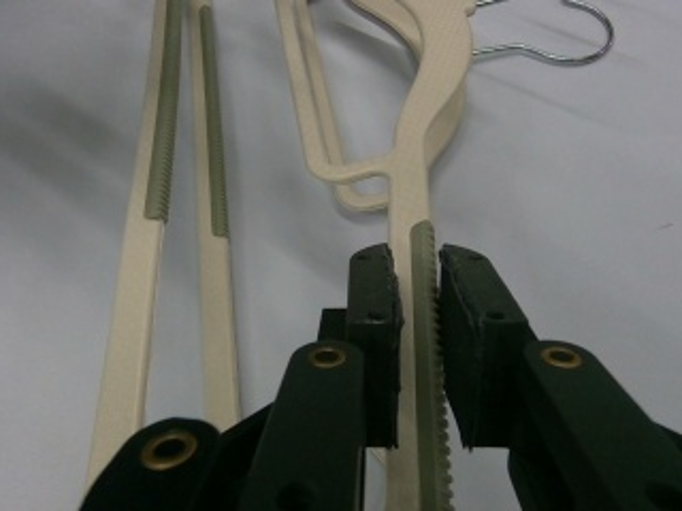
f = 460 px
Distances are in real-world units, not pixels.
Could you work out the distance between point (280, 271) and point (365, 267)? roughly 3.8 in
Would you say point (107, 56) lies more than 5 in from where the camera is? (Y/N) Y
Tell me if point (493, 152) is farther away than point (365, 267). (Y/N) Y
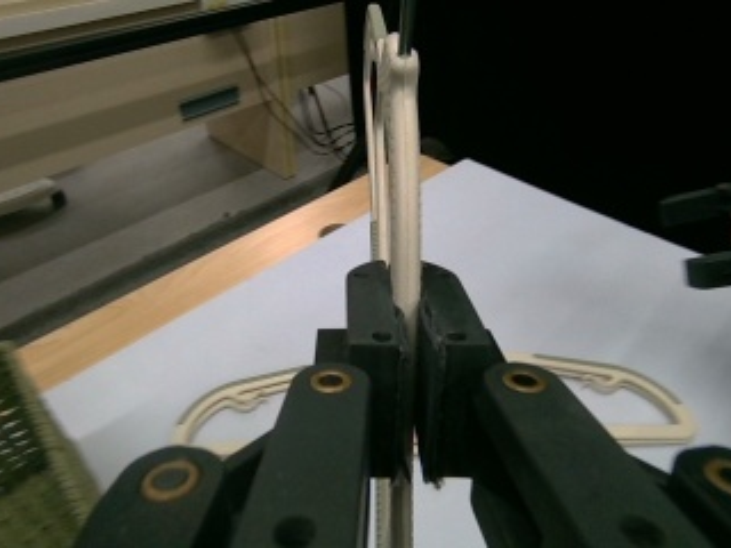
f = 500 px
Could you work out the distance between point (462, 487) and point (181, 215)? roughly 61.7 in
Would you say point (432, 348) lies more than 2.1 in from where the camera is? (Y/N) Y
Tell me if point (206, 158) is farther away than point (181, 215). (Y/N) Y
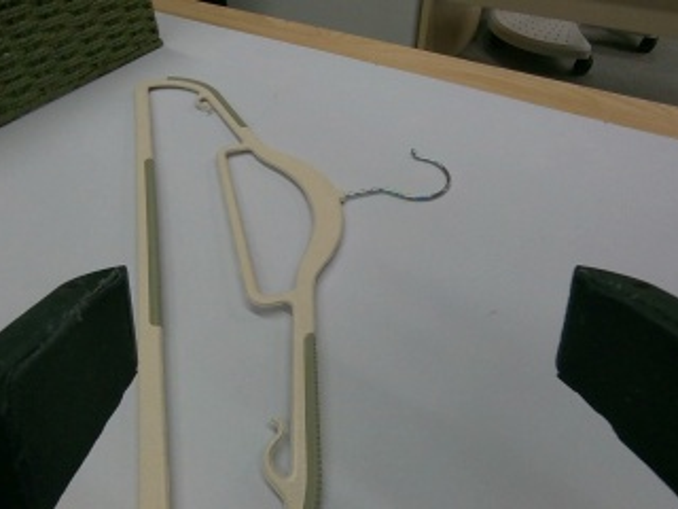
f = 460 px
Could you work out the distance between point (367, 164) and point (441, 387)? roughly 6.8 in
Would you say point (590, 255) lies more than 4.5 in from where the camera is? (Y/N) Y
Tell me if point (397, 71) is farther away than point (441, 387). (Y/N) Y
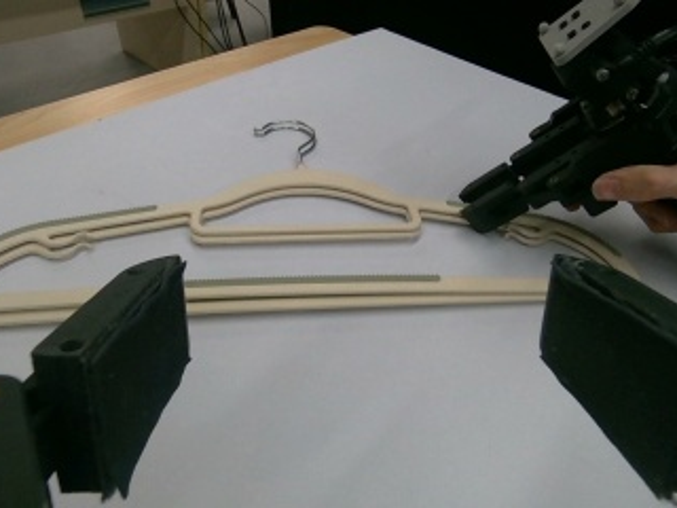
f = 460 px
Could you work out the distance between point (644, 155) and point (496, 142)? roughly 6.5 in
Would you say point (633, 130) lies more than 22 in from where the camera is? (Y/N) N
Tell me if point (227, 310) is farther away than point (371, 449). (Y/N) Y
